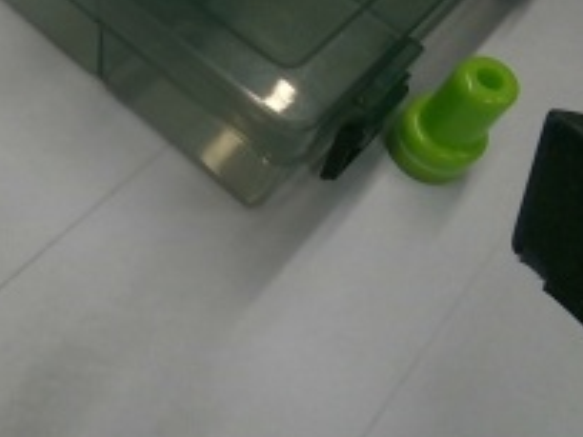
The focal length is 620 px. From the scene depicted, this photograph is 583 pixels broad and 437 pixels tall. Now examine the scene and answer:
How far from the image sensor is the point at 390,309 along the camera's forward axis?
18.3cm

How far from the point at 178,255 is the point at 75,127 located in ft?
0.169

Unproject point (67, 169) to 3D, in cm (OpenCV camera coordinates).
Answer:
(-6.6, -1.4, 17.3)

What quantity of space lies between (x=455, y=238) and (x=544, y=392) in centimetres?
4.7

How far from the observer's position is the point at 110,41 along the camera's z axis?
16.6 centimetres

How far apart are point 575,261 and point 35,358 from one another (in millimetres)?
120

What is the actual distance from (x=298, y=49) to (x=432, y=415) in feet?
0.329

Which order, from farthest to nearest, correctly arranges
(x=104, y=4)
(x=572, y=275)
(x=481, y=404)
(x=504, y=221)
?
(x=504, y=221)
(x=481, y=404)
(x=104, y=4)
(x=572, y=275)

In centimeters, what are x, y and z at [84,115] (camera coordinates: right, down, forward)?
(-6.4, -3.2, 18.3)

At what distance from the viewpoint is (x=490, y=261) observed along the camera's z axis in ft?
0.654

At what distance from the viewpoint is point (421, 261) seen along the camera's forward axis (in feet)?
0.632

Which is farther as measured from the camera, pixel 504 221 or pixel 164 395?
pixel 504 221

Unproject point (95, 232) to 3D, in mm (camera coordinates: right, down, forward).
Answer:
(-55, 4, 167)

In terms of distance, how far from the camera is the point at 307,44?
0.157m

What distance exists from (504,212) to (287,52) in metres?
0.094

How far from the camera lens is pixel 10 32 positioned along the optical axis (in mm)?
188

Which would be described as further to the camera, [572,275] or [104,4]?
[104,4]

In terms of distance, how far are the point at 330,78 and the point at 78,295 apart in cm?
8.5

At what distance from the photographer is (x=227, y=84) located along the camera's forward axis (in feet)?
0.480

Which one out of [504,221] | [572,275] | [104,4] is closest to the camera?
[572,275]

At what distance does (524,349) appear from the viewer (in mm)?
189

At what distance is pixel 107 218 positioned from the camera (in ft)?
0.558

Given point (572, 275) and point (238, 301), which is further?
point (238, 301)
